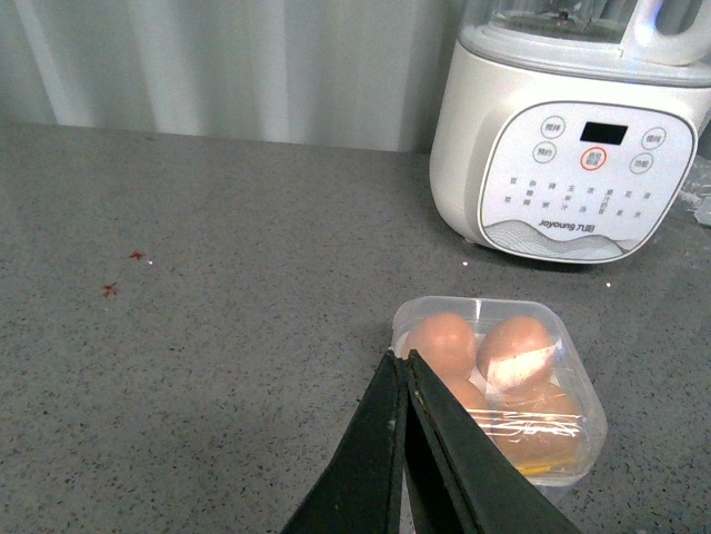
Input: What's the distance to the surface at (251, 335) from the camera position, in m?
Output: That's 0.316 m.
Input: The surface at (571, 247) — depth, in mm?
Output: It's about 377 mm away.
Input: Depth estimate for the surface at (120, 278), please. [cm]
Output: Its depth is about 36.1 cm.
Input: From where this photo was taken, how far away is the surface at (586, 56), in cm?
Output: 32.3 cm.
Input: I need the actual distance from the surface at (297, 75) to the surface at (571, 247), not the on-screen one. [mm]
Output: I get 390 mm.
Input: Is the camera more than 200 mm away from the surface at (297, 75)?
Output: Yes
